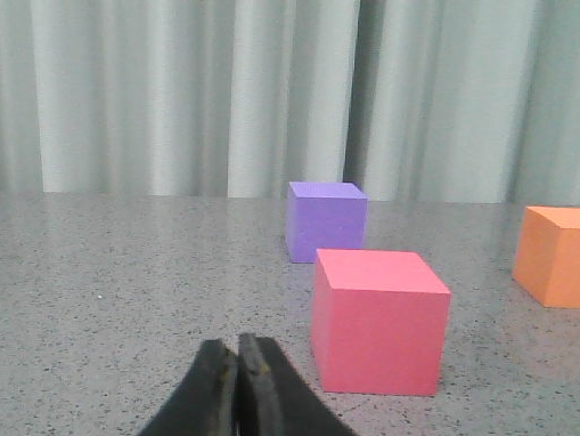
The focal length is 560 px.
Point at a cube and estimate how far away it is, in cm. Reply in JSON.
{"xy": [380, 301], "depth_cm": 28.3}
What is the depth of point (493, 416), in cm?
28.6
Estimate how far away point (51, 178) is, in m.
0.70
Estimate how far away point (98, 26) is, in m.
0.67
